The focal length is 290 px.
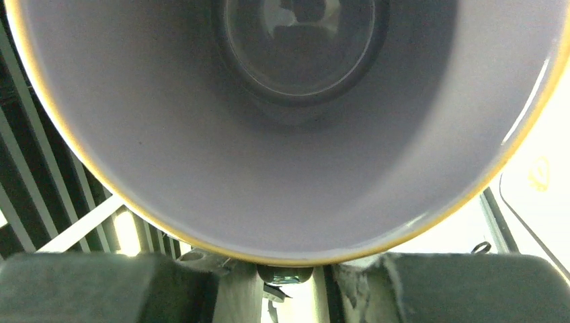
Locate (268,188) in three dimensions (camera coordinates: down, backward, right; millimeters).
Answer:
(7, -87, -6)

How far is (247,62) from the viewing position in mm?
147

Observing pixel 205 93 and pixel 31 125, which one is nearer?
pixel 205 93

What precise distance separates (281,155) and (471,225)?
23.49 inches

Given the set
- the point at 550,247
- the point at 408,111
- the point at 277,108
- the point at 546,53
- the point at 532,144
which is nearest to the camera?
the point at 546,53

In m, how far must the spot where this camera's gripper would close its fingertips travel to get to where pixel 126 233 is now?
2.87

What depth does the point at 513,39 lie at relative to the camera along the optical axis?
68 mm

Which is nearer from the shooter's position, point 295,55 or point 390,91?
point 390,91

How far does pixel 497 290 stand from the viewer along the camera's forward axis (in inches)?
1.23

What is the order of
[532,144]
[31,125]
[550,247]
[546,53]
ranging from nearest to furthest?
[546,53] < [550,247] < [532,144] < [31,125]

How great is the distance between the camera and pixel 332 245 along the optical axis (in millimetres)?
66

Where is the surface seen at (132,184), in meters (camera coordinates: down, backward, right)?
(0.004, -0.062, -0.033)

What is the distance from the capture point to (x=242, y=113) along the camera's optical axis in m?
0.12

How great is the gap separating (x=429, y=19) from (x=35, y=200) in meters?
2.43

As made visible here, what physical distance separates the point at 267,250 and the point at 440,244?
741mm

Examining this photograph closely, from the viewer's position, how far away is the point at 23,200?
1.79 meters

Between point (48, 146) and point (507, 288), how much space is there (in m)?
2.35

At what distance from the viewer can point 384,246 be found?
2.53 inches

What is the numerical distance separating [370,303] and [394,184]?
51mm

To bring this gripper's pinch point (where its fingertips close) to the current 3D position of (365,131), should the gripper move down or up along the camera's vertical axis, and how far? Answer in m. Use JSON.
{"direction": "up", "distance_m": 0.030}

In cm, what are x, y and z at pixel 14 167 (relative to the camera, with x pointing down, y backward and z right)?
(1.4, -170.5, -162.1)

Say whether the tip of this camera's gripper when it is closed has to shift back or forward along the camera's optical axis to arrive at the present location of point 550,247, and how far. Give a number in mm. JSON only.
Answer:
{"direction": "forward", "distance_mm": 190}

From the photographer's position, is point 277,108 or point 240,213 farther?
point 277,108

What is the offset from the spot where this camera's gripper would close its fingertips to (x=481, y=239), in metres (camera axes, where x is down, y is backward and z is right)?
(0.114, -0.359, 0.343)

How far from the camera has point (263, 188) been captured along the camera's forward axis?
0.09 meters

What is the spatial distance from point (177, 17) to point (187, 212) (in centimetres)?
7.2

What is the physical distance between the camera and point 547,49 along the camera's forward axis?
61mm
